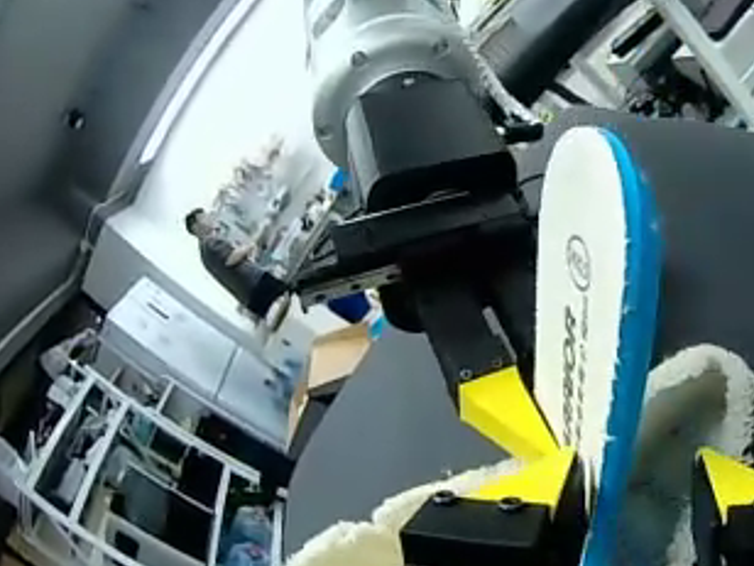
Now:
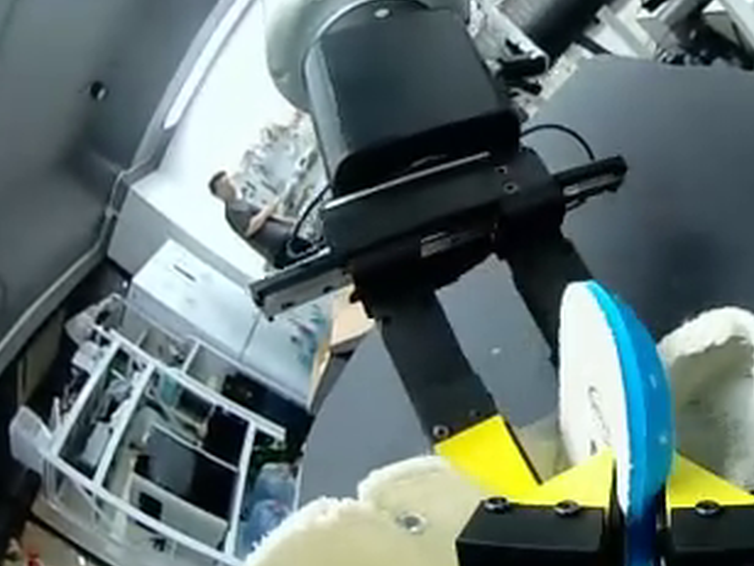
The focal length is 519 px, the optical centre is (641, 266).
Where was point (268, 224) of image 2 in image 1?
[243, 263]
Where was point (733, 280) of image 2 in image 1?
[708, 321]
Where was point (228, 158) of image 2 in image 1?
[203, 196]
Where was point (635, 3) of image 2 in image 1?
[605, 49]
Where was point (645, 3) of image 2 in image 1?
[615, 49]
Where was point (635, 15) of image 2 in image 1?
[605, 61]
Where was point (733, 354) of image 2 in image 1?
[707, 385]
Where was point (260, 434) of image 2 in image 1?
[235, 477]
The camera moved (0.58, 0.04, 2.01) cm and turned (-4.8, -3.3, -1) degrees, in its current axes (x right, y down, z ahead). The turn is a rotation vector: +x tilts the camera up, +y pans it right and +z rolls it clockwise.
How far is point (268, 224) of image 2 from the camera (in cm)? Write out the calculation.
Same point in image 1: (243, 263)
Lens distortion: too large to triangulate
Depth by eye ≈ 304.6 cm
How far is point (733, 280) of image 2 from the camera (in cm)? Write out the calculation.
Same point in image 1: (708, 321)
Lens distortion: small
With the camera's turn undone = (708, 321) rotated by (4.8, 3.3, 1) degrees = (738, 279)
Parallax in x = 738 − 733 = 5 px, too small to triangulate
Depth by eye ≈ 22.4 cm
